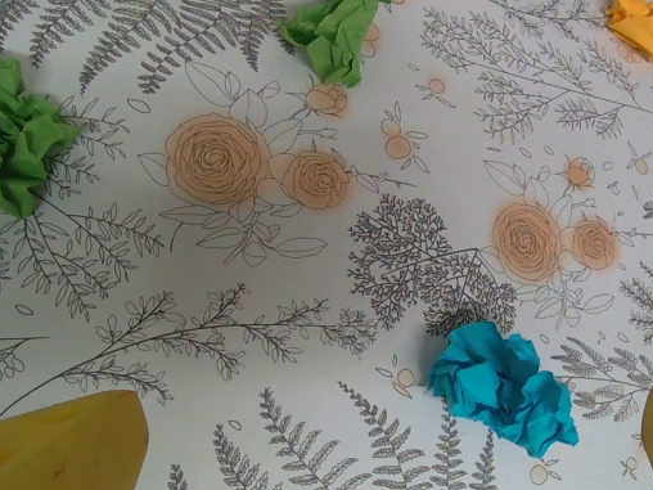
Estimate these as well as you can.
In the real world, how wide is the blue scrap?
A) 15.5 cm B) 3.6 cm C) 7.5 cm
Answer:
B) 3.6 cm
How long is the blue scrap?
A) 2.6 cm B) 5.6 cm
Answer:
B) 5.6 cm
please estimate depth for the blue scrap
A) 41.0 cm B) 20.1 cm
Answer:
B) 20.1 cm
